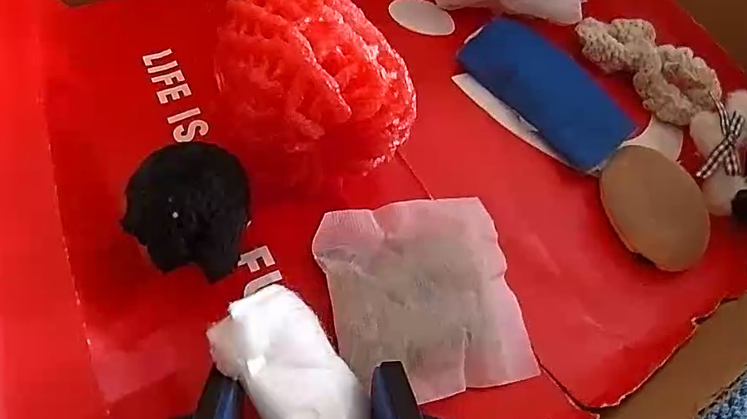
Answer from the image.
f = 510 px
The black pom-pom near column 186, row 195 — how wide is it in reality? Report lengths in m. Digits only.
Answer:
0.032
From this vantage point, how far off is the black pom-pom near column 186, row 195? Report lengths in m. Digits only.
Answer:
0.124
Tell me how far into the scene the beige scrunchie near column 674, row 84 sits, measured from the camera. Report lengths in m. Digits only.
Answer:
0.185
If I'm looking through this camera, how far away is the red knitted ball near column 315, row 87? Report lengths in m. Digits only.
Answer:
0.117
